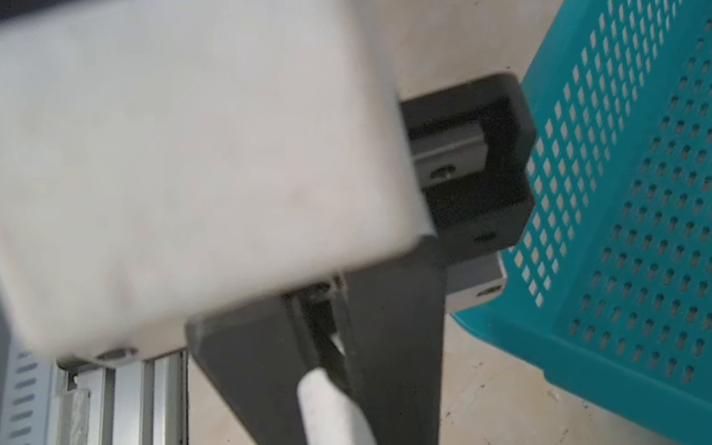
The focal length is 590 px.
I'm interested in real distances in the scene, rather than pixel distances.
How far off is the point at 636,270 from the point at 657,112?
0.096 meters

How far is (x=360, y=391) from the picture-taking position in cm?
10.4

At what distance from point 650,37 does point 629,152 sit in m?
0.060

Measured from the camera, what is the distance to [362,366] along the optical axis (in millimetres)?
104

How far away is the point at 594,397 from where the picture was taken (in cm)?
20.6

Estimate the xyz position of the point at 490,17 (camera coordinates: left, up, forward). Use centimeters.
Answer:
(-10.1, 13.6, 44.5)

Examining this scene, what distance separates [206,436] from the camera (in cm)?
36.9

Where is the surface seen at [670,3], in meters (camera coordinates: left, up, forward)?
(-0.187, 0.118, 0.349)

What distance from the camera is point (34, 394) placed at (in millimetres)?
426

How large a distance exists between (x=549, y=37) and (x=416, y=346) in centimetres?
21.2

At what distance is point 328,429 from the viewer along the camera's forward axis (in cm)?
9.2

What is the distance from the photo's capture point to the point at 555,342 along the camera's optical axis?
0.217 metres

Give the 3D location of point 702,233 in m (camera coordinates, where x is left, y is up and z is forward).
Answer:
(-0.195, -0.006, 0.314)

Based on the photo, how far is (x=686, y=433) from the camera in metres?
0.188

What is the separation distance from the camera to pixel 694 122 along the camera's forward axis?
13.44 inches
